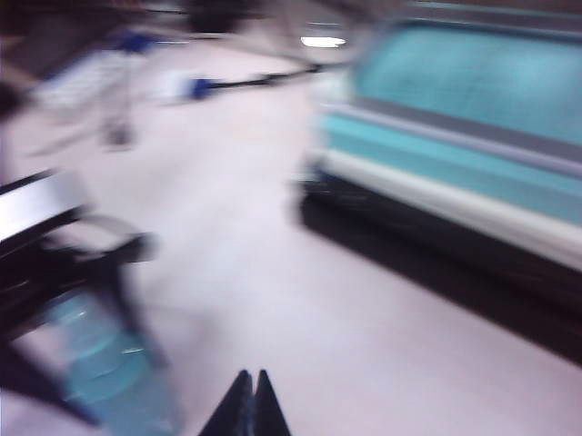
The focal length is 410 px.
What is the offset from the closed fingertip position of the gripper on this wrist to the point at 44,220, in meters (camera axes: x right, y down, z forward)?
(-0.116, -0.035, 0.111)

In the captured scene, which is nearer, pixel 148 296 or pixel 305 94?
pixel 148 296

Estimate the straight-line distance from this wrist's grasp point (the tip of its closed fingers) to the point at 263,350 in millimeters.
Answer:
229

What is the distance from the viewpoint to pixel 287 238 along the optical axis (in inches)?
14.74

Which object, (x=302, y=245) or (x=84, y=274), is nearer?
(x=84, y=274)

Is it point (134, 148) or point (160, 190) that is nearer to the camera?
point (160, 190)

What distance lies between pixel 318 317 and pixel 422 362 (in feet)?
0.266

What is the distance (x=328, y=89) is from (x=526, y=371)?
240mm

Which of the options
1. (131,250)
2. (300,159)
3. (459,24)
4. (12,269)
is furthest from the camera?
(300,159)

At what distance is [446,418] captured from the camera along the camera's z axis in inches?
10.24

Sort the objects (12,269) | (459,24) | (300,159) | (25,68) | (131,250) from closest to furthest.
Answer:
1. (12,269)
2. (131,250)
3. (459,24)
4. (300,159)
5. (25,68)

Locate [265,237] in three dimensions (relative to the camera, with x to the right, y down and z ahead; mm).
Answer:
(-29, 19, 381)

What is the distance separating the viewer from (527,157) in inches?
9.57

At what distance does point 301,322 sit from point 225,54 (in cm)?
44.2

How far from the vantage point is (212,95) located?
54.5 cm

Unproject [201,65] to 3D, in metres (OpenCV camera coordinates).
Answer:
(-0.137, -0.218, 0.599)

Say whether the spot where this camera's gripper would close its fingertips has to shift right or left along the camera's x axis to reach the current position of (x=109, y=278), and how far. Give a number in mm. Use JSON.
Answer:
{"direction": "left", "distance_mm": 107}

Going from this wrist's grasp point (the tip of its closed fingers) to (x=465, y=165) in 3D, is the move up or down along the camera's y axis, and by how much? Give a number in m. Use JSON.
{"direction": "up", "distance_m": 0.069}

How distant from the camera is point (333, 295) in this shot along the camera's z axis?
329mm

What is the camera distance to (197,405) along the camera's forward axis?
0.984ft

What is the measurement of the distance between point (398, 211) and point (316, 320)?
0.104 m

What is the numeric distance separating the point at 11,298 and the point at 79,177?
295 millimetres

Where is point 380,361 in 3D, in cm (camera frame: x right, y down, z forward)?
(5.9, 10.1, 29.0)

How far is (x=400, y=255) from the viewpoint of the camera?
310 mm

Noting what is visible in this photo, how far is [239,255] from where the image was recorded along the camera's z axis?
0.374 metres

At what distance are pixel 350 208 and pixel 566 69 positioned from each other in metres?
0.176

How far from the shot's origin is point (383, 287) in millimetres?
324
